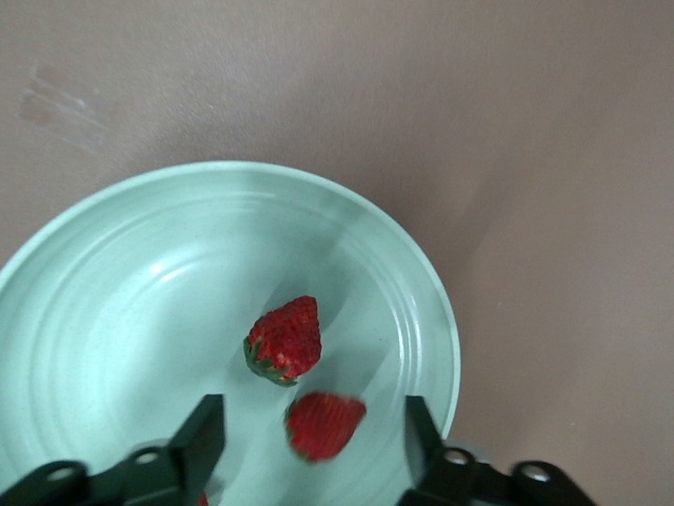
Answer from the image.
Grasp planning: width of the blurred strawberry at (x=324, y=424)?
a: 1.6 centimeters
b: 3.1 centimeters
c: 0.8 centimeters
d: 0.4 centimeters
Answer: b
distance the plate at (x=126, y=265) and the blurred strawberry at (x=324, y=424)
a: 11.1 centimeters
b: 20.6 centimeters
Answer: a
